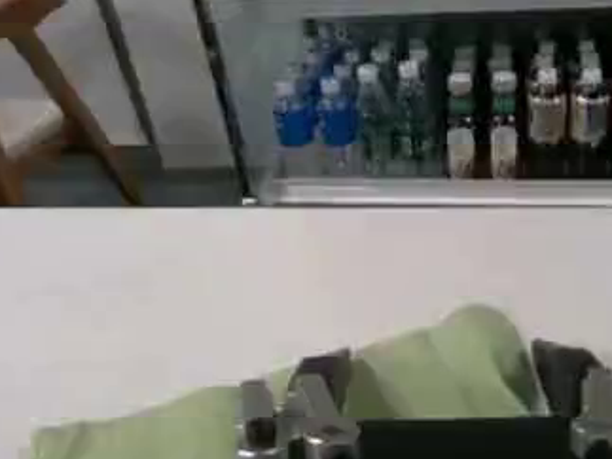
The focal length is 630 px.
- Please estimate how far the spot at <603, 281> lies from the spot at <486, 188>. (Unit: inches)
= 32.7
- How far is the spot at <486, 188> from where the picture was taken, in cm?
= 104.2
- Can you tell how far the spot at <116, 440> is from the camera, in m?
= 0.226
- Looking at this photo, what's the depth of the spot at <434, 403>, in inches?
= 8.2
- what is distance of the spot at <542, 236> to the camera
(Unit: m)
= 0.270
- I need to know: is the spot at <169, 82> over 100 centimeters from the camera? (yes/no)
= Yes
